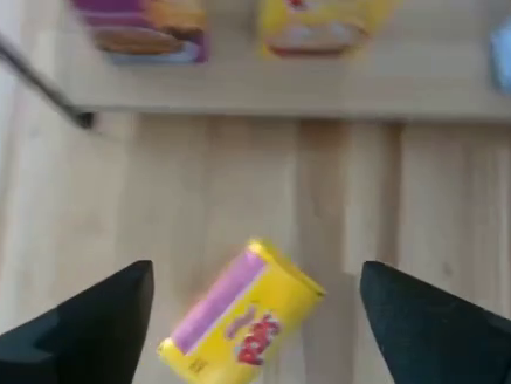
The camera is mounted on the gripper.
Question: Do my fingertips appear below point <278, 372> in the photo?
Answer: No.

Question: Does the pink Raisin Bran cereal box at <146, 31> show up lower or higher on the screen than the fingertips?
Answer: The pink Raisin Bran cereal box at <146, 31> is higher in the 2D image.

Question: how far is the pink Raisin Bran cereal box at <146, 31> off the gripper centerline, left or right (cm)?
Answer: 6.2 cm left, approximately.

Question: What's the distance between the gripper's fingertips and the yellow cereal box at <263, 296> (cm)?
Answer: About 6.3 cm.

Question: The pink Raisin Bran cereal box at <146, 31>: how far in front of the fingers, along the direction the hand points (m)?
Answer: 0.164 m along the approach axis.

